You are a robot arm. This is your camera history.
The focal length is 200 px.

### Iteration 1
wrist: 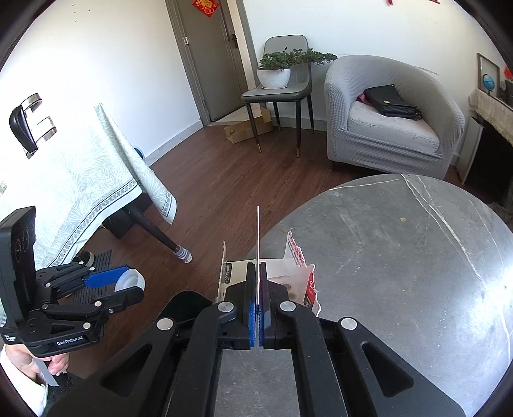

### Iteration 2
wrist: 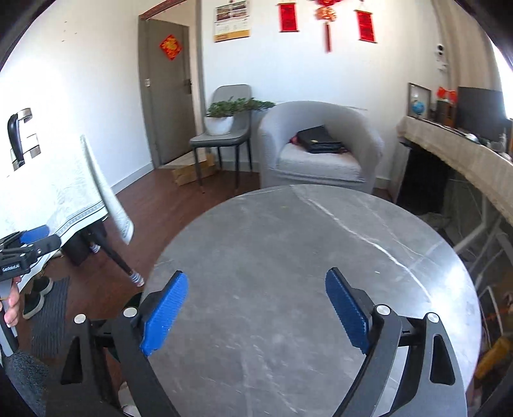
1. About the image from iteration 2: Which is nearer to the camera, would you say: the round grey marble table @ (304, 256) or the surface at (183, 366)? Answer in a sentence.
The nearer to the camera, of the round grey marble table @ (304, 256) and the surface at (183, 366), is the surface at (183, 366).
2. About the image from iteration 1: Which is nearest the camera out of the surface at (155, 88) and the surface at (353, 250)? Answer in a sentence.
Of the surface at (353, 250) and the surface at (155, 88), the one nearer the lens is the surface at (353, 250).
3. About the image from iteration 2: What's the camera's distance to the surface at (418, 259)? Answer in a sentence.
The estimated depth of the surface at (418, 259) from the camera is 21.6 cm.
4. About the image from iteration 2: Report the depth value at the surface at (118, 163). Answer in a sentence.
In camera coordinates, the surface at (118, 163) has a depth of 166.3 cm.
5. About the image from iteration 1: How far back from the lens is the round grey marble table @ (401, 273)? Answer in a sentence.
Seen from the camera, the round grey marble table @ (401, 273) lies at a depth of 13.7 cm.
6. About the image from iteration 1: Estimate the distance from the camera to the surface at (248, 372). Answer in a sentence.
The surface at (248, 372) sits 11.2 cm from the camera.
